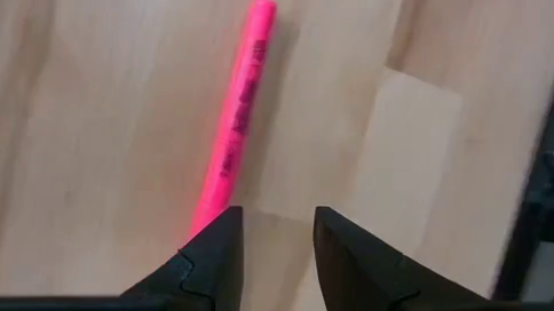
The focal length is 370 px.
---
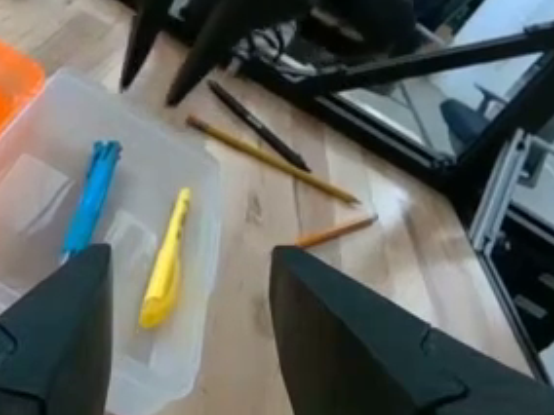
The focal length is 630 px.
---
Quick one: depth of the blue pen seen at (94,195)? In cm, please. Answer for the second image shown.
Around 36.1 cm.
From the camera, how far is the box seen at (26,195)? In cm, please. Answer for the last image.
Around 34.9 cm.
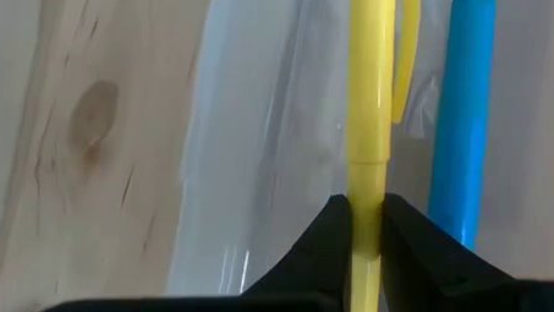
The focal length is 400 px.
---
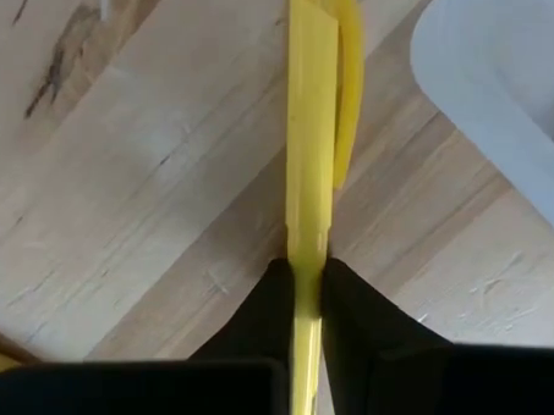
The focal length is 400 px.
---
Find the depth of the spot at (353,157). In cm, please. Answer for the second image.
Around 74.8 cm.
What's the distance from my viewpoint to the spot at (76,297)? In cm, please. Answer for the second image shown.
Around 8.0 cm.
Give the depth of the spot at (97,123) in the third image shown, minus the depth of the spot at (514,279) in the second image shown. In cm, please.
-72.6 cm.
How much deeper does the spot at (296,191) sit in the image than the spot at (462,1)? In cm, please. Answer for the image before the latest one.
Around 2.3 cm.
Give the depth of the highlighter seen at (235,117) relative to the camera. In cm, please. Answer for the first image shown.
Around 13.6 cm.
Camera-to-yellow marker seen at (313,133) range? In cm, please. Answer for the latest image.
Around 8.6 cm.
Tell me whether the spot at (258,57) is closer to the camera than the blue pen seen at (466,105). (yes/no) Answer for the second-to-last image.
No.
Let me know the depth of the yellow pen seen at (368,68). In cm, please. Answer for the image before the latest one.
Around 8.6 cm.
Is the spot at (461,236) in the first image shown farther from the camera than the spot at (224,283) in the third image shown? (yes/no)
Yes.
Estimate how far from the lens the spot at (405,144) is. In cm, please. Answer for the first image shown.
Around 17.0 cm.
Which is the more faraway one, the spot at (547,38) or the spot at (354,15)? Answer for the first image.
The spot at (547,38).
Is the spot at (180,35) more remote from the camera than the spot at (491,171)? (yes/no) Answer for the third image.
Yes.
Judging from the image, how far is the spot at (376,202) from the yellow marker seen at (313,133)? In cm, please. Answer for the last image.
Around 2.3 cm.
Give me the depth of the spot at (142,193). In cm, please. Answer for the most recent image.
Around 8.9 cm.
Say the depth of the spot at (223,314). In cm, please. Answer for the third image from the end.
Around 38.5 cm.
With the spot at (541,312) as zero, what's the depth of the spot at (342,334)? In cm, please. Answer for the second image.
Around -82.3 cm.
